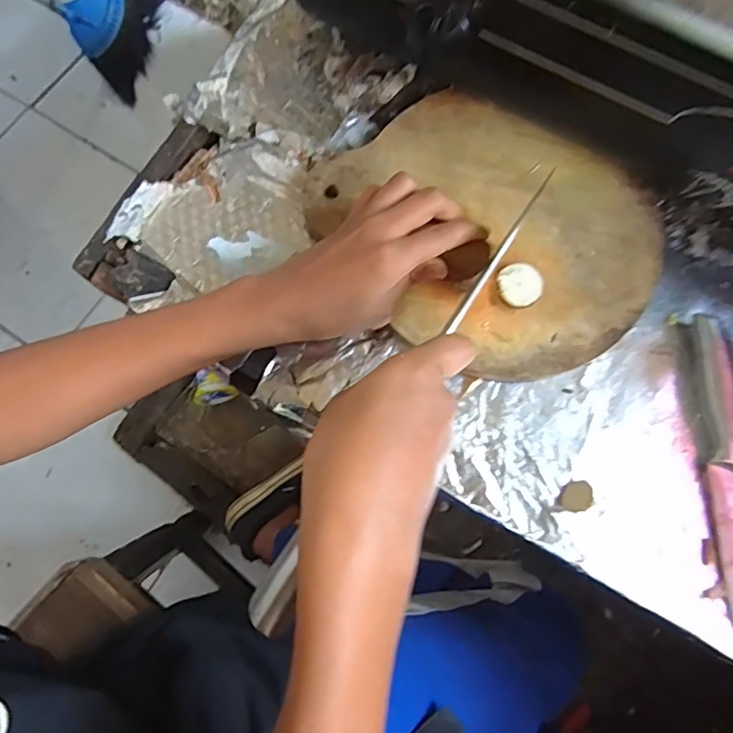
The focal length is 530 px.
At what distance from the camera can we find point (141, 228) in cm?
41.1

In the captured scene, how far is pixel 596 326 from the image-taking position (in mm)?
386

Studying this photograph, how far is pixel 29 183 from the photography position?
1116 mm

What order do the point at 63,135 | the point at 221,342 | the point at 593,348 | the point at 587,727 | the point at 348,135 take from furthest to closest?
the point at 63,135 > the point at 587,727 > the point at 348,135 > the point at 593,348 > the point at 221,342

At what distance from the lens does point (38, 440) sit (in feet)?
1.113

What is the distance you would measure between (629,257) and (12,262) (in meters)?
1.082

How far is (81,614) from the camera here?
1.591 feet

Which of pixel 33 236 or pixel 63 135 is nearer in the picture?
pixel 33 236

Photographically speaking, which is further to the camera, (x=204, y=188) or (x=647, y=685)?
(x=647, y=685)

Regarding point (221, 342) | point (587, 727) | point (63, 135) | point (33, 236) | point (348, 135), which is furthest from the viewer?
point (63, 135)

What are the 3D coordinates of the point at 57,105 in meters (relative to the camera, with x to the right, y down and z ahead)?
(-0.659, -0.557, 1.130)

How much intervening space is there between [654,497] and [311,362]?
10.38 inches

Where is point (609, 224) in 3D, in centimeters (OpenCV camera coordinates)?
(18.5, -10.8, 40.3)

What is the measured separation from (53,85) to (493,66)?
1119 mm

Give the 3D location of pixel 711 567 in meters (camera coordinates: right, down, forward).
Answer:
(0.238, 0.139, 0.365)

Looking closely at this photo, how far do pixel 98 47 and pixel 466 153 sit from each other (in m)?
1.057

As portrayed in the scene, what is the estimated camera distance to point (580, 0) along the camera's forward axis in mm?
306

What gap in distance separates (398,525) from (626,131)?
389mm

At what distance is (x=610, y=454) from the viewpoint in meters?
0.383

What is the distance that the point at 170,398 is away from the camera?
92.6cm

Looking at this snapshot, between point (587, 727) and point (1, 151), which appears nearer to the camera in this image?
point (587, 727)

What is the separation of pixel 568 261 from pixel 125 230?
13.48 inches

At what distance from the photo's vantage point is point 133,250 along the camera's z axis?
40.4cm
